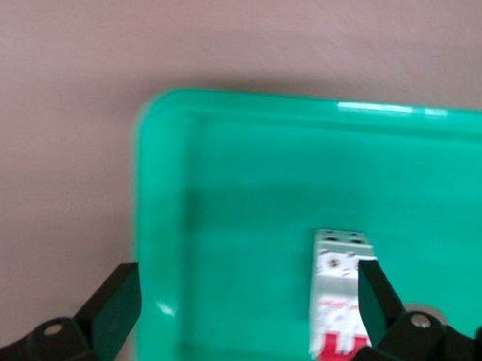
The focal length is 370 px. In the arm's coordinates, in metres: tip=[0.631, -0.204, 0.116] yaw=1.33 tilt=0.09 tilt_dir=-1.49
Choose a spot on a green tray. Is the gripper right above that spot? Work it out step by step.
Green tray: pixel (253, 150)
Going straight down, the gripper lands at: (271, 188)
Error right in the picture ≈ -0.013 m
Error up in the picture ≈ 0.030 m
Picture right, in the arm's axes = (cos(yaw), sin(yaw)) = (cos(1.33), sin(1.33)) = (0.238, 0.971)
Picture up, in the arm's axes = (-sin(yaw), cos(yaw)) = (-0.971, 0.238)
Move = error right · picture right + error up · picture up = -0.013 · (0.238, 0.971) + 0.030 · (-0.971, 0.238) = (-0.032, -0.005) m
Target = tip + move = (0.631, -0.204) + (-0.032, -0.005) = (0.599, -0.209) m
Distance to move = √((-0.032)² + (-0.005)²) = 0.032 m
Lined up (within 0.02 m)? 0.032 ≥ 0.02, so no
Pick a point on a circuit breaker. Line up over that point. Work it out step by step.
Circuit breaker: pixel (340, 294)
Going straight down, the gripper lands at: (271, 188)
Error right in the picture ≈ 0.046 m
Error up in the picture ≈ -0.049 m
Picture right, in the arm's axes = (cos(yaw), sin(yaw)) = (cos(1.33), sin(1.33)) = (0.238, 0.971)
Picture up, in the arm's axes = (-sin(yaw), cos(yaw)) = (-0.971, 0.238)
Move = error right · picture right + error up · picture up = 0.046 · (0.238, 0.971) + (-0.049) · (-0.971, 0.238) = (0.059, 0.033) m
Target = tip + move = (0.631, -0.204) + (0.059, 0.033) = (0.690, -0.171) m
Distance to move = √(0.059² + 0.033²) = 0.068 m
Lined up before the move (within 0.02 m)? 0.068 ≥ 0.02, so no
